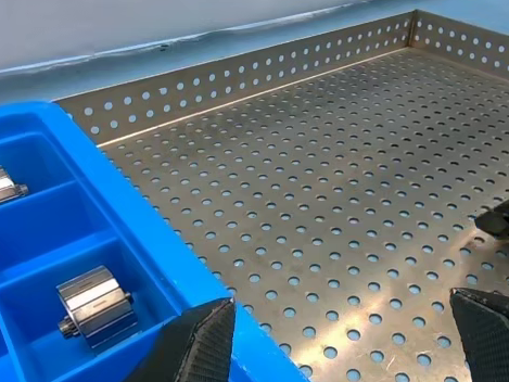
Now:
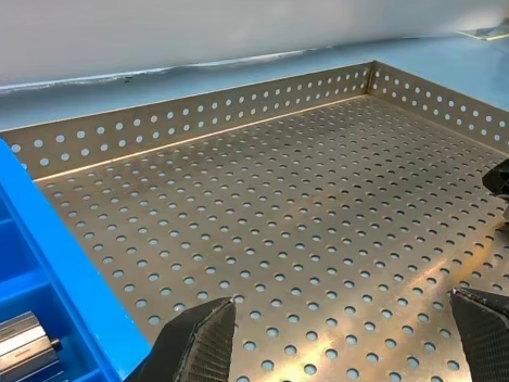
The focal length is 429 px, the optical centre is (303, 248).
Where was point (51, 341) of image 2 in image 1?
[125, 293]
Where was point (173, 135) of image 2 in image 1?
[215, 98]
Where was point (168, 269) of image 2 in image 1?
[224, 227]
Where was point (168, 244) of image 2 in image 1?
[221, 204]
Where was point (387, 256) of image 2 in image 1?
[444, 207]
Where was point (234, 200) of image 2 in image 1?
[282, 158]
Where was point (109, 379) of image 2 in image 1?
hidden
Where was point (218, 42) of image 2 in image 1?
[252, 3]
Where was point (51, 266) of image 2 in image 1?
[121, 219]
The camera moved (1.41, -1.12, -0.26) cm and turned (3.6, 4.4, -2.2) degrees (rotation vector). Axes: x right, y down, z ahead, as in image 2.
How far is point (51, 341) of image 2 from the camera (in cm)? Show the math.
Match in image 1: (125, 293)
Lens distortion: small
Without the rotation = (125, 293) rotated by (-3.6, -4.4, 2.2) degrees = (81, 315)
Disparity in x = 81 - 51 = 30 px
Pixels from centre = 81 - 303 = -222 px
Depth = (focal length · move right - pixels from centre · move ahead) / disparity = (429 · 1.41 - (-222) · (-0.26)) / 30 = (604.89 - 57.72) / 30 = 547.17 / 30 = 18.2 cm
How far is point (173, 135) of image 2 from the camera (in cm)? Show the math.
Match in image 1: (215, 98)
Lens distortion: small
Without the rotation = (215, 98) rotated by (-3.6, -4.4, 2.2) degrees = (188, 121)
Disparity in x = 188 - 173 = 15 px
Pixels from centre = 188 - 303 = -115 px
Depth = (focal length · move right - pixels from centre · move ahead) / disparity = (429 · 1.41 - (-115) · (-0.26)) / 15 = (604.89 - 29.9) / 15 = 574.99 / 15 = 38.3 cm
